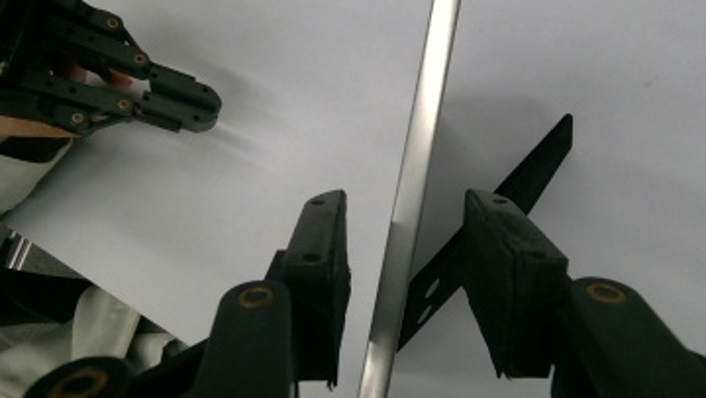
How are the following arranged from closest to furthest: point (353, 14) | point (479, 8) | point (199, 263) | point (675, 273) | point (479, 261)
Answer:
point (479, 261) → point (675, 273) → point (479, 8) → point (353, 14) → point (199, 263)

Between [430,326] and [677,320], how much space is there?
11.9 cm

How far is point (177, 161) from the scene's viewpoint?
0.985 ft

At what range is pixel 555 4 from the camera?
0.226 meters

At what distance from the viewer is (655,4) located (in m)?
0.210

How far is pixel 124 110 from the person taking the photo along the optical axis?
23.5 centimetres

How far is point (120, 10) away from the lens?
0.327 metres

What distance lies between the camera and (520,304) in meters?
0.069

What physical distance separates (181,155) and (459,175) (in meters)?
0.190

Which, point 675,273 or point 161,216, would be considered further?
point 161,216

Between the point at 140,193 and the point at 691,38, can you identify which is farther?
the point at 140,193

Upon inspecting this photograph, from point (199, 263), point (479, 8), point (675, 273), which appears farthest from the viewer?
point (199, 263)

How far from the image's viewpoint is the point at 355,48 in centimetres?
26.3

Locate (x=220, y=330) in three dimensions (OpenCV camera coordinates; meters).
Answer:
(-0.019, 0.019, 0.062)

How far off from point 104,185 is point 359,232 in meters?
0.200

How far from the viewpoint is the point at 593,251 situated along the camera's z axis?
211 mm

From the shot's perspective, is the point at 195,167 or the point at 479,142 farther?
the point at 195,167

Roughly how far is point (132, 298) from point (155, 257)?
0.113 ft

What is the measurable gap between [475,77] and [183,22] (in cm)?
21.1

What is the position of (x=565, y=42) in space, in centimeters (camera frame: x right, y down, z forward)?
(11.5, -8.5, 22.3)

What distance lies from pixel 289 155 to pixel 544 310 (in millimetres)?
220

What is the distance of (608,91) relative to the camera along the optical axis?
0.215 m

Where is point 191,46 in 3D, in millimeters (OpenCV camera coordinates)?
(-114, -108, 304)
